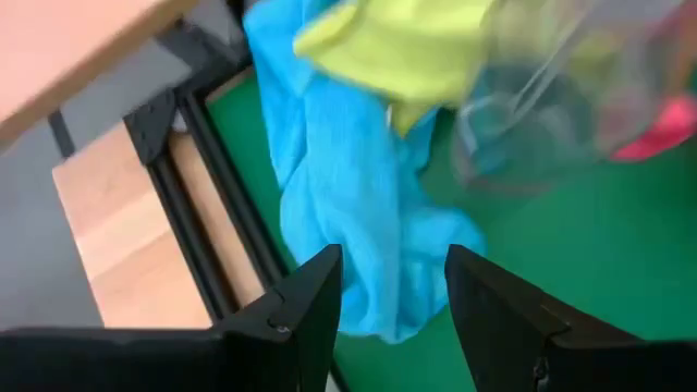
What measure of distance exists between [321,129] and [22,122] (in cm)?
36.6

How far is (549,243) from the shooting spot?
0.27 meters

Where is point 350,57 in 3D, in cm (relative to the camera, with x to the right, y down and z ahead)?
(-0.1, -10.0, 24.6)

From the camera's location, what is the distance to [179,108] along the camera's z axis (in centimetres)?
34.0

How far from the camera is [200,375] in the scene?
36 millimetres

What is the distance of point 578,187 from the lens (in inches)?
10.68

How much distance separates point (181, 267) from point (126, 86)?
218 millimetres

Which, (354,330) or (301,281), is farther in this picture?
(354,330)

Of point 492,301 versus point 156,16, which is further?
point 156,16

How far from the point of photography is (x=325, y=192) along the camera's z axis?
0.829ft

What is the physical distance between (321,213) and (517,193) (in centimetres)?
15.7

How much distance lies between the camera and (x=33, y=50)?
383mm

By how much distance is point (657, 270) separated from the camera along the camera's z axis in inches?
9.92

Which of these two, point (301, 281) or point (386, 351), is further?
point (386, 351)

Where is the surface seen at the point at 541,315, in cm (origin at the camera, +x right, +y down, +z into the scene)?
(3.4, 2.0, 6.2)

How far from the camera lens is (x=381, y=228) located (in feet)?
0.83

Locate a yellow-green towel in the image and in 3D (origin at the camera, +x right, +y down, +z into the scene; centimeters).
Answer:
[403,45], at (3.4, -10.3, 23.4)

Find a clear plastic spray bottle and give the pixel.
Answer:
(545, 99)

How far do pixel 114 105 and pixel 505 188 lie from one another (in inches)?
16.30

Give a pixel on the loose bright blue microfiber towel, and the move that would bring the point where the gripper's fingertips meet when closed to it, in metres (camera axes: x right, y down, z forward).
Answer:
(349, 207), offset (-0.012, -0.014, 0.139)
